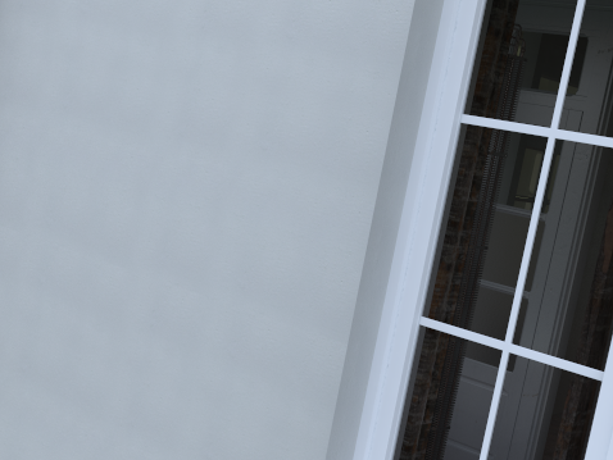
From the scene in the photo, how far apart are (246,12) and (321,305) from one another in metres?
0.98

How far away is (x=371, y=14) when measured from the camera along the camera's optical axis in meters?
3.33

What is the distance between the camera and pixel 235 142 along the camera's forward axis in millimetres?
3654

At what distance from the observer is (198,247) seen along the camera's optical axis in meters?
3.74

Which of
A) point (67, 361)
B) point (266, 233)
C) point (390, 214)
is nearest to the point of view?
point (390, 214)

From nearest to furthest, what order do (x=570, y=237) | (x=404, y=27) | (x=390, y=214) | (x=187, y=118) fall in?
(x=390, y=214)
(x=404, y=27)
(x=187, y=118)
(x=570, y=237)

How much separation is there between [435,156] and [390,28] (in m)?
0.47

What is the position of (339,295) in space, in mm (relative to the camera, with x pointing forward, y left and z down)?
(3358, -96, 194)

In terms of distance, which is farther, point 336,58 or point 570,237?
point 570,237

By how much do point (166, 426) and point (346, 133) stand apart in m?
1.20

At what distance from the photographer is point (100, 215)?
406cm

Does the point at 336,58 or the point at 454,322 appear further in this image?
the point at 454,322

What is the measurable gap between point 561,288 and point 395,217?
3208mm

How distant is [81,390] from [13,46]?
4.55 ft

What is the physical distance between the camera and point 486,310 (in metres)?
6.35

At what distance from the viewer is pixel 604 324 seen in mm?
5705

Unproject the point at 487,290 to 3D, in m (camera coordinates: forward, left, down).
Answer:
(6.35, -1.01, 0.34)

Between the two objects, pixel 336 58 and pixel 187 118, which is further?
pixel 187 118

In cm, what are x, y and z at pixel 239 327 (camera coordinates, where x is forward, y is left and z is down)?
(361, 22, 31)

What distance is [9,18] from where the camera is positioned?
4.46 metres

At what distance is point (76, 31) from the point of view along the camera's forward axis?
4192mm

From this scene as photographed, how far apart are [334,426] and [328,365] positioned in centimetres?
36

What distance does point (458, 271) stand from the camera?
15.5 ft
